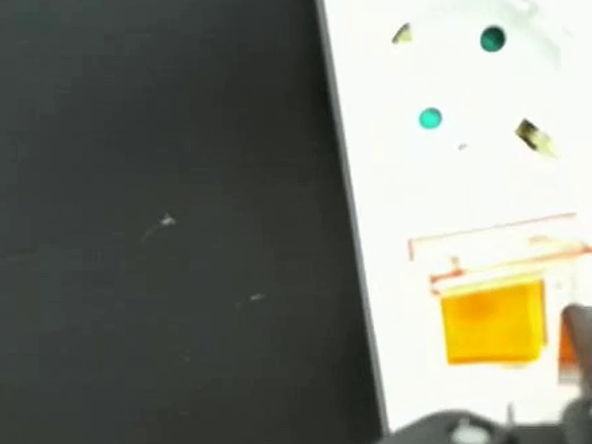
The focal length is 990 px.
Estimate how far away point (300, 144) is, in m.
0.21
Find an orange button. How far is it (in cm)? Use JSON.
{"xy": [495, 318], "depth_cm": 19.0}
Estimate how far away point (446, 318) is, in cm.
19.0
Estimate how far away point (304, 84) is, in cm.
20.6
